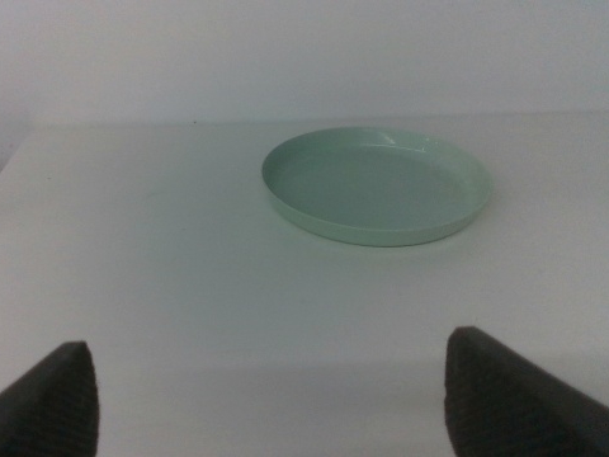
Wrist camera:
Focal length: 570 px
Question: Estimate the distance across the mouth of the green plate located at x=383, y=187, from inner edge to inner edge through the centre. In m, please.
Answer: approx. 0.184 m

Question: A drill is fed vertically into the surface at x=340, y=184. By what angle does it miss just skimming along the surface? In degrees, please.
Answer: approx. 89°

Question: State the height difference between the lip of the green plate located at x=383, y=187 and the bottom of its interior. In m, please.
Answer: approx. 0.015 m

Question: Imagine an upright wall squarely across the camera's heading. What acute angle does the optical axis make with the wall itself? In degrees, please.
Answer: approx. 58°

